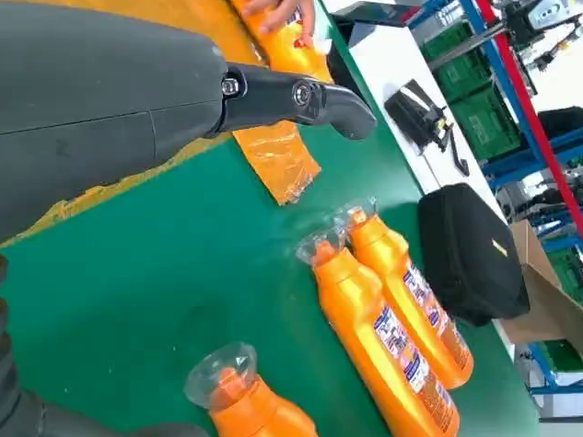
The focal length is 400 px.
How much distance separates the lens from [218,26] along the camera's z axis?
0.526m

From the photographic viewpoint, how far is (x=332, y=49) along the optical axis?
770mm

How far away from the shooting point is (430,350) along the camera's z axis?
53.3cm

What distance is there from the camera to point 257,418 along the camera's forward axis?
0.297 meters

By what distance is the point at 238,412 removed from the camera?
0.962ft

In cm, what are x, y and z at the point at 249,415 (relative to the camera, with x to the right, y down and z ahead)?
(-3.2, 14.9, 29.5)

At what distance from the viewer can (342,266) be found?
458 millimetres

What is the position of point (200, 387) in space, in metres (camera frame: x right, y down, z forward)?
(-0.070, 0.130, 0.298)

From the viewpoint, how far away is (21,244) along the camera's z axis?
0.897 ft

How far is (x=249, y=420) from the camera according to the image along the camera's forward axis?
0.295 meters

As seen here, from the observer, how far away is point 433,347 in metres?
0.534
